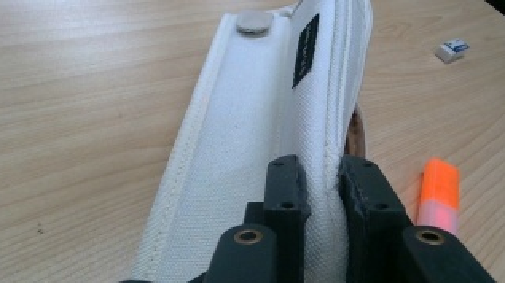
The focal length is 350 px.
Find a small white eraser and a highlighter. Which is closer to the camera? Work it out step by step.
Small white eraser: pixel (451, 50), depth ≈ 36.5 cm
Highlighter: pixel (440, 194), depth ≈ 22.7 cm
Compare the depths: 22.7 < 36.5
Closer to the camera: highlighter
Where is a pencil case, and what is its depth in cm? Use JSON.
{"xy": [273, 102], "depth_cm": 21.6}
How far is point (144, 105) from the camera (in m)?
0.213
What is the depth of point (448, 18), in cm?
43.9
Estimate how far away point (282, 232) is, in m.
0.084
